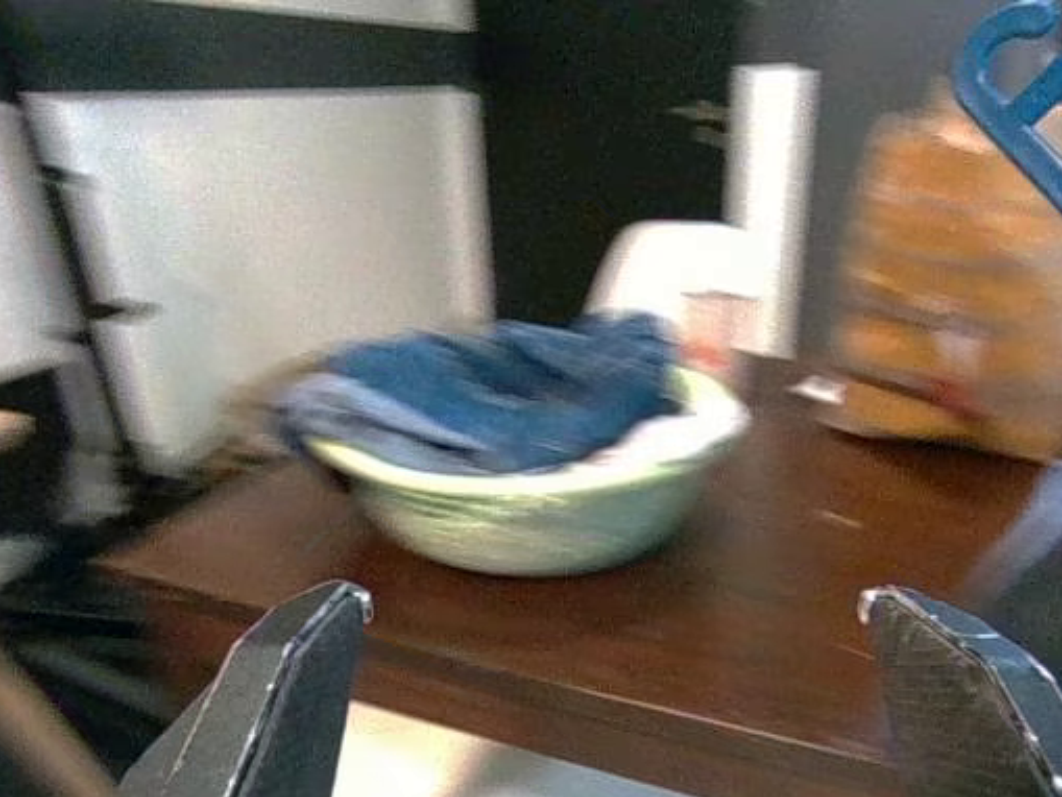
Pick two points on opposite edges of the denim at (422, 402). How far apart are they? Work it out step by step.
Physical size ≈ 26.8 cm
Edge pixels: (281, 411), (665, 387)
Apparent size = √((665 − 281)² + (411 − 387)²) = 385 px
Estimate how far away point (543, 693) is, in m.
0.482
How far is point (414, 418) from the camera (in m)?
0.566
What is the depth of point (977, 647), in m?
0.088
